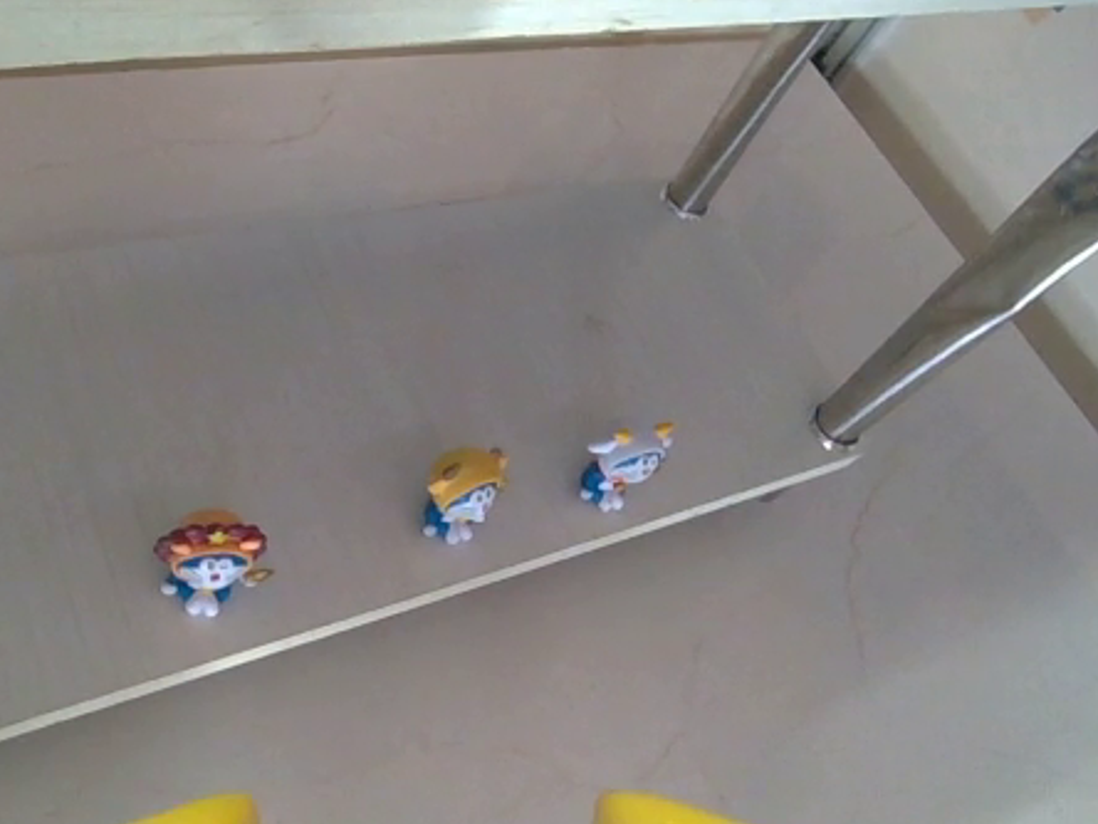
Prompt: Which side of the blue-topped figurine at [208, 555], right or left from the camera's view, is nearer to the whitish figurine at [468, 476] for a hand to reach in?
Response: Right

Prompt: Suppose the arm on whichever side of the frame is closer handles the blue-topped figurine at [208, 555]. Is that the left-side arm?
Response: Yes

